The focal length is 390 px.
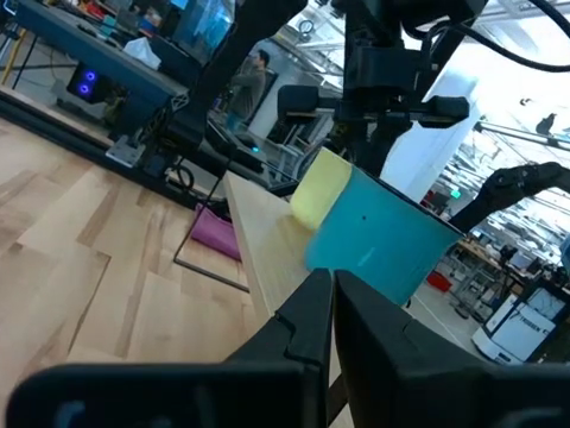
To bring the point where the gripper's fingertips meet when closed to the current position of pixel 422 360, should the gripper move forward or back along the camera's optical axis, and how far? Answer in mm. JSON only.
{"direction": "back", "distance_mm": 52}

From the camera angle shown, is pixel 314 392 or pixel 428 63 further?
pixel 428 63

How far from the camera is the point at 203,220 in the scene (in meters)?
0.67

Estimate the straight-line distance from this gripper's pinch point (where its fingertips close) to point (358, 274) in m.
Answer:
0.22

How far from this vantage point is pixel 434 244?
31.2 centimetres

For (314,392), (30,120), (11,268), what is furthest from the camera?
(30,120)

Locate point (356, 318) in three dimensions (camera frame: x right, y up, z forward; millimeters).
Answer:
(14, -21, 76)

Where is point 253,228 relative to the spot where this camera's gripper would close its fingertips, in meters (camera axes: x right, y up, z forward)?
(-0.042, 0.007, 0.238)

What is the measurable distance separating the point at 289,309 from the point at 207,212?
641 mm

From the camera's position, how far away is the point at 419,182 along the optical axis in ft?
11.61

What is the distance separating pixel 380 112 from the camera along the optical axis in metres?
0.37

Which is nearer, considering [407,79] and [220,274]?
[407,79]

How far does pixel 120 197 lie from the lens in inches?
24.18

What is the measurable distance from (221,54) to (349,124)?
343mm

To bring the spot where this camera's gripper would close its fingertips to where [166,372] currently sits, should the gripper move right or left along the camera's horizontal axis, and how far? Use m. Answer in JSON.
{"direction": "left", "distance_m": 0.024}

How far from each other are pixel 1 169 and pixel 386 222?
480 mm

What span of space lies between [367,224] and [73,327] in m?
0.27

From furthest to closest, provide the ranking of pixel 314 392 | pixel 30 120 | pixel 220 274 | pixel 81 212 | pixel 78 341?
1. pixel 30 120
2. pixel 220 274
3. pixel 81 212
4. pixel 78 341
5. pixel 314 392

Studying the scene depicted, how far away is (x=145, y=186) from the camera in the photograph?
2.343ft

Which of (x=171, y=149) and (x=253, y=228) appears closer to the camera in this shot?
(x=253, y=228)

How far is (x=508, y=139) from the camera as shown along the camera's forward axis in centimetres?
411.1

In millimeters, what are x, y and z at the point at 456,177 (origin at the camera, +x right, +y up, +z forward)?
(1912, 403, 4210)

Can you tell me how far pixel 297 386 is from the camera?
1.34 inches

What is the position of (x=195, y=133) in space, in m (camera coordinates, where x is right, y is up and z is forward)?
(-0.159, 0.143, 0.691)

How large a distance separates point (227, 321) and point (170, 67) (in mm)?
797

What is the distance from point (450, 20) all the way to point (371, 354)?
0.38m

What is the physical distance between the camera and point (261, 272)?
0.876ft
